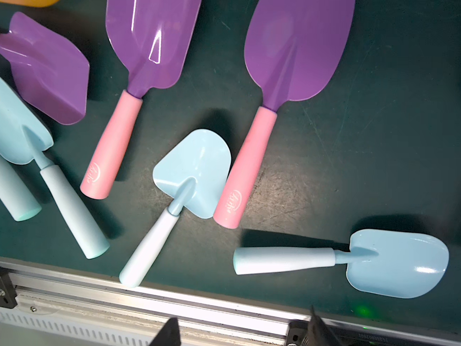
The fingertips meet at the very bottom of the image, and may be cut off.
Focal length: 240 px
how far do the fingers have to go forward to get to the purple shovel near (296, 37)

0.149 m

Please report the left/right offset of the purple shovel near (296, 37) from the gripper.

0.042 m to the right

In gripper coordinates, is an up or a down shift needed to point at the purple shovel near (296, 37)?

up

